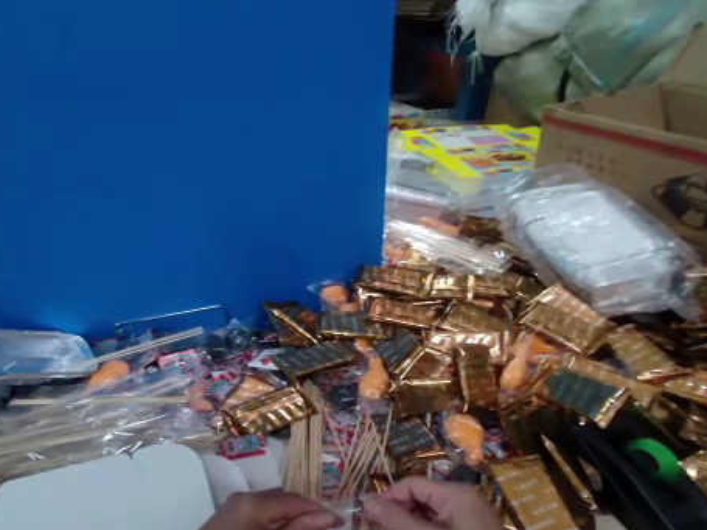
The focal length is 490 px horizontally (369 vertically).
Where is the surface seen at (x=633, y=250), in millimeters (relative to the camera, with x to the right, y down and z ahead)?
(320, -17, 606)

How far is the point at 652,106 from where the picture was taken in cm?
97.3

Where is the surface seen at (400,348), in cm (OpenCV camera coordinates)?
(5.3, 13.5, 58.0)

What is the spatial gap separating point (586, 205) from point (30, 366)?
2.549 feet

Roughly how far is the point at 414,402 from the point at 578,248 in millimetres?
328

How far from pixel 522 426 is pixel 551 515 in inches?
3.93

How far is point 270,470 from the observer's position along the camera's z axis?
17.98 inches

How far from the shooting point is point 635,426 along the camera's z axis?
467 mm

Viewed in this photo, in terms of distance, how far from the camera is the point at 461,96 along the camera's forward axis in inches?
69.26

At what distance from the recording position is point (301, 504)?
317mm

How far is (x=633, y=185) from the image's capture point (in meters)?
0.786

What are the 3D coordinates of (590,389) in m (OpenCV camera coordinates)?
(0.230, 0.166, 0.489)

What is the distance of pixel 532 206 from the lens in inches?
28.91

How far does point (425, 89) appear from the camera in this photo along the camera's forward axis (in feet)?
6.363

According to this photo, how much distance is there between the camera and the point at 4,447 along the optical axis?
1.396ft
